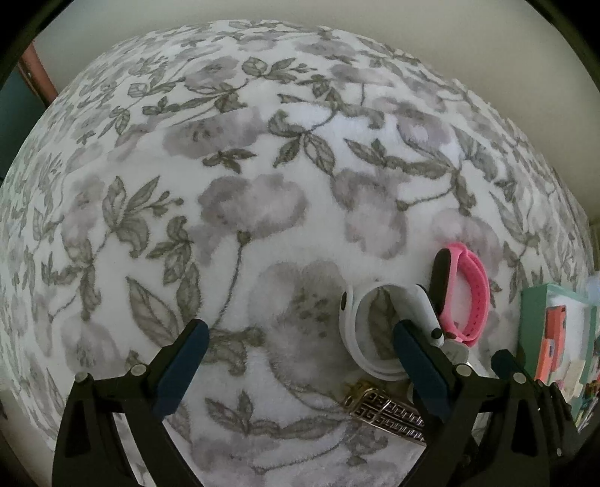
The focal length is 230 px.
- Do you think the spot at pixel (444, 384) or the spot at pixel (380, 226) is closer to the camera? Answer in a sentence.
- Of the spot at pixel (444, 384) and the spot at pixel (380, 226), the one in front from the camera's view is the spot at pixel (444, 384).
- The spot at pixel (444, 384) to the spot at pixel (469, 218), how far? Measure in cm. Answer in a sentence.
- The Euclidean distance from the spot at pixel (444, 384) to the spot at pixel (469, 218) measures 14.0 cm.
- For this image, determine the depth of the spot at pixel (421, 174). Measure in cm. Answer in a sentence.
- The estimated depth of the spot at pixel (421, 174) from the camera is 14.8 cm.
